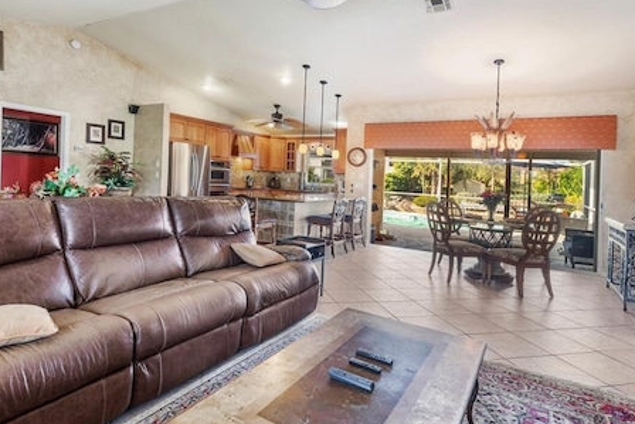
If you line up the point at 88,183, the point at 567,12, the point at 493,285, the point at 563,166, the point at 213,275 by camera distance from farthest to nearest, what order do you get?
the point at 563,166, the point at 88,183, the point at 493,285, the point at 567,12, the point at 213,275

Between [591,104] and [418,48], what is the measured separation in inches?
106

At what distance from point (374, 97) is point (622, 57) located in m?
3.36

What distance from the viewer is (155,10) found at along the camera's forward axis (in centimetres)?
486

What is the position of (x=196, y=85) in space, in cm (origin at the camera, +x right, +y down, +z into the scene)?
(-235, -244, 735)

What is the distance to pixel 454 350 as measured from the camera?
6.07 ft

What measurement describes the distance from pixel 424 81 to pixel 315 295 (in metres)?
4.00

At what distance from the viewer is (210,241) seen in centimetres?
311

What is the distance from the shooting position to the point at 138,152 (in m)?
6.84

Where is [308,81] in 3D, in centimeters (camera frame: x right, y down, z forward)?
(-16, -217, 641)

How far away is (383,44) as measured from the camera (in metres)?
4.90

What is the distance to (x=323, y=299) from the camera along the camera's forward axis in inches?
155

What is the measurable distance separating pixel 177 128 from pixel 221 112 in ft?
5.33

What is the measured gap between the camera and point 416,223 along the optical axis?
9775 millimetres

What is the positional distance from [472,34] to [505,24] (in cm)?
34

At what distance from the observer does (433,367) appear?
65.9 inches

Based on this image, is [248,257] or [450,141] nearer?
[248,257]

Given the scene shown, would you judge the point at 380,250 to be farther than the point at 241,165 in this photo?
No

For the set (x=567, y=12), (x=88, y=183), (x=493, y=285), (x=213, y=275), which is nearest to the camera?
(x=213, y=275)

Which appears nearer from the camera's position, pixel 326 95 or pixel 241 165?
pixel 326 95

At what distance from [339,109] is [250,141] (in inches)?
102

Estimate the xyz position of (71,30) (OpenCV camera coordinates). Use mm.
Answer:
(-3695, -2725, 5629)

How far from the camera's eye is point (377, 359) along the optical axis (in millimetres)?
1708
